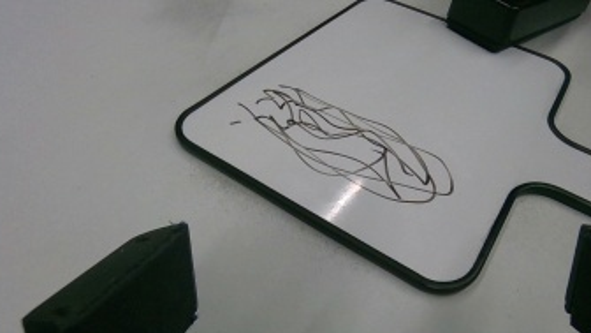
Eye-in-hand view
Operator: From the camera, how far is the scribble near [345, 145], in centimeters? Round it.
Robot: approx. 19cm
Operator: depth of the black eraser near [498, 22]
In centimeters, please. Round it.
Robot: approx. 24cm
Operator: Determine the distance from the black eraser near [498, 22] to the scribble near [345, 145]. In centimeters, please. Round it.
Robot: approx. 14cm
